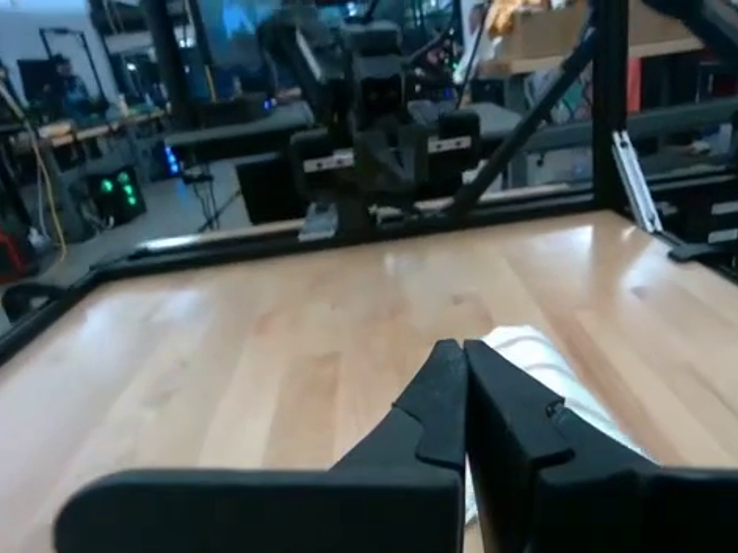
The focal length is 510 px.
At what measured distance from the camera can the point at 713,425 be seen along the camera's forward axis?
301 millimetres

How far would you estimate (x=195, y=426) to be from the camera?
0.390 meters

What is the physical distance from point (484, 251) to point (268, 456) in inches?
15.53

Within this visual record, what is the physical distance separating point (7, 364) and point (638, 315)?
61.6 cm

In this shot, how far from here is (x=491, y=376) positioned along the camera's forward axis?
84 millimetres

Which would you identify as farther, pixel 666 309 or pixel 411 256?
pixel 411 256

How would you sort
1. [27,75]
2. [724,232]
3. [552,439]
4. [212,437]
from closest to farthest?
[552,439], [212,437], [724,232], [27,75]

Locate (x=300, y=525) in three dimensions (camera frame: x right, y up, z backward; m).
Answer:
(-0.005, -0.018, -0.036)

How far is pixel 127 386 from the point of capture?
46.3 cm

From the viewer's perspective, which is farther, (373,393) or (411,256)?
(411,256)

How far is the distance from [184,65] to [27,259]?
3051 mm

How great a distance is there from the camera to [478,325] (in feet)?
1.532

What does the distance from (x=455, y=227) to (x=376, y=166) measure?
261 mm

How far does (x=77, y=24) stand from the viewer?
4520 mm

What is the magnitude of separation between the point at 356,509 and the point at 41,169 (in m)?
4.214

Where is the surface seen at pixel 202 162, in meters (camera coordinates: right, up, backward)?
(-0.337, 0.234, -1.082)

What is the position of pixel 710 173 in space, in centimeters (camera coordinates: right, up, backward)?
(52.5, 15.9, -72.9)

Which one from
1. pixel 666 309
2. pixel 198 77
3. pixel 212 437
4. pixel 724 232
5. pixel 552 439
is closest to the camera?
pixel 552 439

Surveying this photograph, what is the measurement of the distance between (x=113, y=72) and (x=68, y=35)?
40.3 cm

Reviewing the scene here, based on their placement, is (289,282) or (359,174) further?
(289,282)

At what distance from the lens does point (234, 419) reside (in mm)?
392

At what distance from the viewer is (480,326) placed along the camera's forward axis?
46.3cm

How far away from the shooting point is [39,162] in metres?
3.580
